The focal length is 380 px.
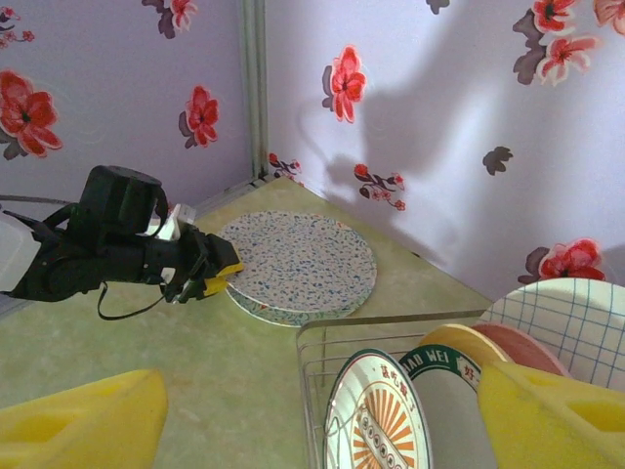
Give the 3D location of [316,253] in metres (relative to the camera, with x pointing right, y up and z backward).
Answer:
(0.003, -0.030, -0.635)

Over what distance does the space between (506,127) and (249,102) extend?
0.48m

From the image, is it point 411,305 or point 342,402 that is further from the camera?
point 411,305

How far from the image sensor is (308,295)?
56.6 centimetres

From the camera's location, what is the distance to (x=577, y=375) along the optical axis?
0.34 meters

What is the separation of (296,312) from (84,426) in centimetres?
47.5

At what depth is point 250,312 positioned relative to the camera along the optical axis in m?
0.55

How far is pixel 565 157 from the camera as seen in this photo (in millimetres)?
442

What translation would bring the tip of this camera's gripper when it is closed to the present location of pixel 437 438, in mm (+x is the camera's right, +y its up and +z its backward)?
(114, -156, -265)

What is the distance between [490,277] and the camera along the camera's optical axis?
584 mm

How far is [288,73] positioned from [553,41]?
42.6cm

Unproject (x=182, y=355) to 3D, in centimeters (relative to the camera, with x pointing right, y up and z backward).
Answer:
(-17.7, -15.9, -50.3)

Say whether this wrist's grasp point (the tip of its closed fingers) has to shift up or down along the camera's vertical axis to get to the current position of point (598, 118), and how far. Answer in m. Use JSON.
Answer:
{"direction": "up", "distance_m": 0.162}

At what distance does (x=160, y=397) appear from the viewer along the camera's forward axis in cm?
9.2

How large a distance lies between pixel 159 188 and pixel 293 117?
389 mm

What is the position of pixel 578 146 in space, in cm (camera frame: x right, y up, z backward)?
(29.9, 10.1, -42.7)

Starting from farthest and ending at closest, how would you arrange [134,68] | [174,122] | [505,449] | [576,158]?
[174,122] > [134,68] > [576,158] > [505,449]

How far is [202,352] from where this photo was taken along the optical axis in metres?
0.51

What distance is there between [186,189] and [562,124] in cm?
63.8

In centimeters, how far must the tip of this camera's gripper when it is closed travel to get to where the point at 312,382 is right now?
42.1

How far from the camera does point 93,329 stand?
52.3 cm

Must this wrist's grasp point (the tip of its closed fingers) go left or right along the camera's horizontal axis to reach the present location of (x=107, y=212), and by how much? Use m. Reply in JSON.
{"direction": "left", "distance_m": 0.205}

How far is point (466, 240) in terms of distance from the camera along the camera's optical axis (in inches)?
23.08

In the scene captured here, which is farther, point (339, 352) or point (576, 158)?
point (339, 352)

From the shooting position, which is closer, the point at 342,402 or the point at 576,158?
the point at 342,402

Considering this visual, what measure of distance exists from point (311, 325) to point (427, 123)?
33.2 cm

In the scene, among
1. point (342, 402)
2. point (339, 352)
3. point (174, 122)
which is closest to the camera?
point (342, 402)
